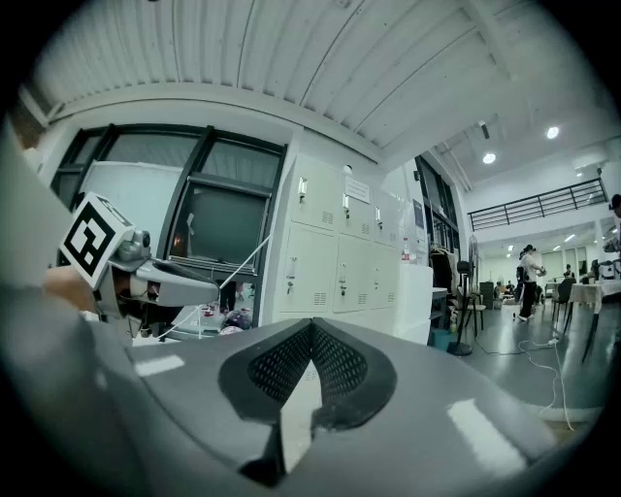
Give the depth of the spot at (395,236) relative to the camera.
1.05 metres.
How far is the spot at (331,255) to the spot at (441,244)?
3.89 metres.
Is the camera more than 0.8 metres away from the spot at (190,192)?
Yep.
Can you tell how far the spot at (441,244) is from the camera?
3.03 metres.
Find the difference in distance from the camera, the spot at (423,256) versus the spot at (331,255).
1.18 metres.
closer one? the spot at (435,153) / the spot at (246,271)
The spot at (246,271).
